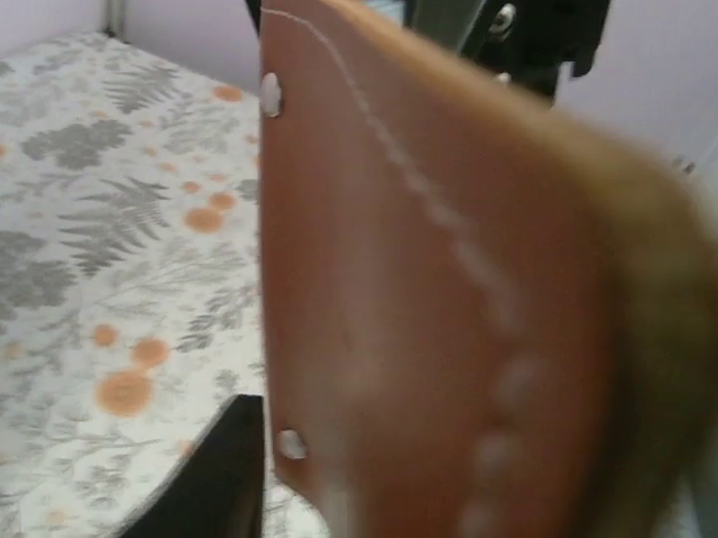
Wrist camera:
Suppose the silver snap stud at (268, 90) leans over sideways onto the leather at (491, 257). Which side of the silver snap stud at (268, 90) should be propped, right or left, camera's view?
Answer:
right
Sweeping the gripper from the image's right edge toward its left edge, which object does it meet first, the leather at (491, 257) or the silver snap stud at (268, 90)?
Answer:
the leather
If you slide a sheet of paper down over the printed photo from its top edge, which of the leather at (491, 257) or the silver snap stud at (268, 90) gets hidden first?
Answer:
the silver snap stud
